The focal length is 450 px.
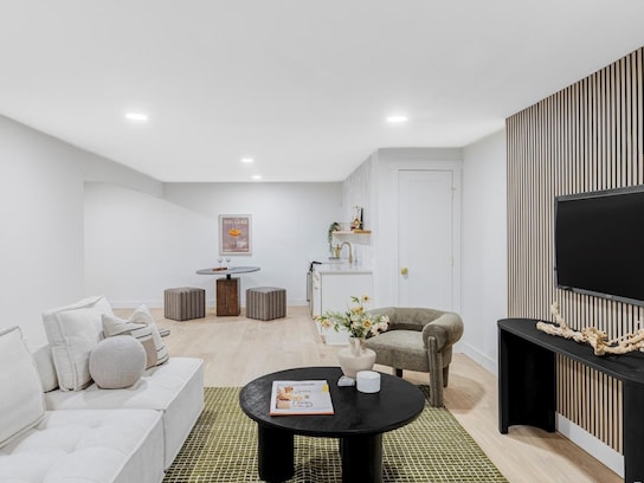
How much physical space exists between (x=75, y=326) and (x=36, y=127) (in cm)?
240

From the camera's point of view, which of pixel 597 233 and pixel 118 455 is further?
pixel 597 233

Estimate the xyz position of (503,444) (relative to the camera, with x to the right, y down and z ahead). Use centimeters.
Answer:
(121, 135, 294)

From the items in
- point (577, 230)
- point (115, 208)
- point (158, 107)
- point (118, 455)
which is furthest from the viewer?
point (115, 208)

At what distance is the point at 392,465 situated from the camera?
266cm

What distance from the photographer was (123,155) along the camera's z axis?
567cm

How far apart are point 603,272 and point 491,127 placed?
1.95 metres

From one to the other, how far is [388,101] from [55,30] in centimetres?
210

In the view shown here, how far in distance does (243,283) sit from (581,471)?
6879 mm

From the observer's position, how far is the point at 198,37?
224cm

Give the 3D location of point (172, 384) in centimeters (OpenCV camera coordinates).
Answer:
(-92, 88, 277)

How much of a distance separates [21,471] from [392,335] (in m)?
2.90

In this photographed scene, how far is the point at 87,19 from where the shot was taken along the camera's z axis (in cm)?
206

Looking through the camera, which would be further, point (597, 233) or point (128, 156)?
point (128, 156)

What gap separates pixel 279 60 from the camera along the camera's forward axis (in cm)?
254

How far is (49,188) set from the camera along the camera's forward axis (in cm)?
442

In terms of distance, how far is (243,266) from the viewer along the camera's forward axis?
28.0ft

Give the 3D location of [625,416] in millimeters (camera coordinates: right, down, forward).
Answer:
(1350, 776, 1951)

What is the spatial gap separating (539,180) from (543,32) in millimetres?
1425

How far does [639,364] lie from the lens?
2.13 meters

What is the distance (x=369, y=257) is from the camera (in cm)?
581

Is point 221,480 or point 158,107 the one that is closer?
point 221,480

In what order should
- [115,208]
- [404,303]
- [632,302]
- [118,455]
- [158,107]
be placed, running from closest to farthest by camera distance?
[118,455], [632,302], [158,107], [404,303], [115,208]
